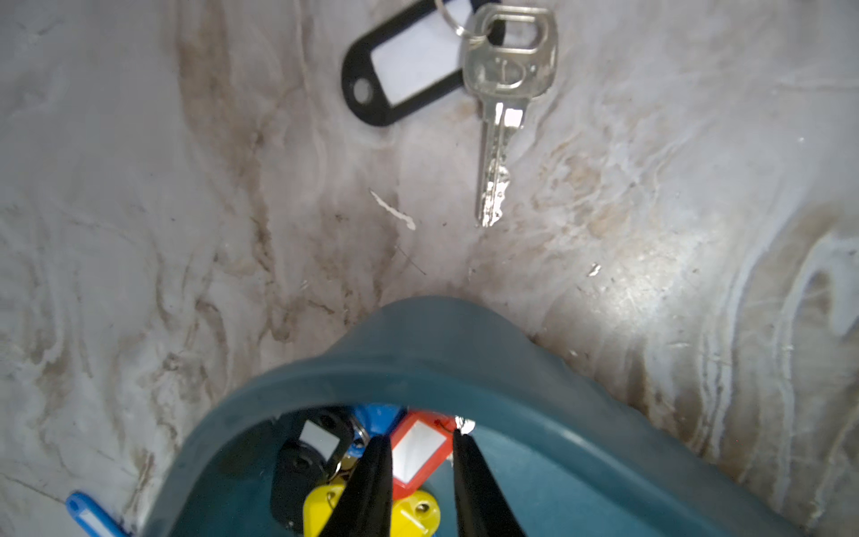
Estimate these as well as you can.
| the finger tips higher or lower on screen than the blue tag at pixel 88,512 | Higher. |
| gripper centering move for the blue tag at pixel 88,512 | Left 199 mm / down 107 mm. |
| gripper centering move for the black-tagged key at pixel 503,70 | Right 21 mm / up 99 mm. |
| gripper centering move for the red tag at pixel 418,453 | Left 3 mm / down 21 mm. |
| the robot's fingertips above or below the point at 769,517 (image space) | Above. |
